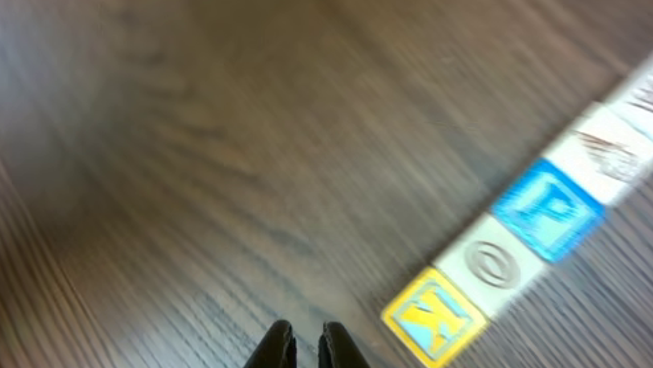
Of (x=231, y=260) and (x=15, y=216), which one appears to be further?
(x=15, y=216)

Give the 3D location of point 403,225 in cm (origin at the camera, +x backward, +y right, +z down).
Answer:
(-20.5, 3.6, 2.0)

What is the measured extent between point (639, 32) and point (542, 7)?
42 millimetres

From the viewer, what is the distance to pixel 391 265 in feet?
0.67

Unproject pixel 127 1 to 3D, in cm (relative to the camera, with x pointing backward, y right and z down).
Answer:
(-25.4, -12.1, -11.1)

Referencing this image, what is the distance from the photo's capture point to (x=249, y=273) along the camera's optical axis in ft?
0.71

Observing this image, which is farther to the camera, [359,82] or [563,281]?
[359,82]

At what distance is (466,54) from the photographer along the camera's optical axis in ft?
0.69

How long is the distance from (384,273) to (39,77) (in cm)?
24.1

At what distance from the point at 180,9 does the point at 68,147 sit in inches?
4.15

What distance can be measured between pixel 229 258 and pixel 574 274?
0.522 feet

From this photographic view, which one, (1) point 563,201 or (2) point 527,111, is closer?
(1) point 563,201

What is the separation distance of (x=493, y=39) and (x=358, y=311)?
14.6 cm

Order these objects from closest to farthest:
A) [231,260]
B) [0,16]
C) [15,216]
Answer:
1. [231,260]
2. [15,216]
3. [0,16]

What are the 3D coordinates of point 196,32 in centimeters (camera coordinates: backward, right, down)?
(-24.2, -7.4, -8.7)

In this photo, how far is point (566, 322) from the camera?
0.19 m

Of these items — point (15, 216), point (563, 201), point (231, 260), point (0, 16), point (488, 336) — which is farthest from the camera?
point (0, 16)

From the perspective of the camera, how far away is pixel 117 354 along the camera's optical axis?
0.732ft

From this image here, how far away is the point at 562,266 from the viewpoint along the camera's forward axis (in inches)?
7.49

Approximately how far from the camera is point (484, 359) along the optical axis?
19.0 cm

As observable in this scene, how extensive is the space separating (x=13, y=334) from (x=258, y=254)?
0.514 ft

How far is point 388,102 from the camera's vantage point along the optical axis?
0.706 feet

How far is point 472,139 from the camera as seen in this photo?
0.673ft
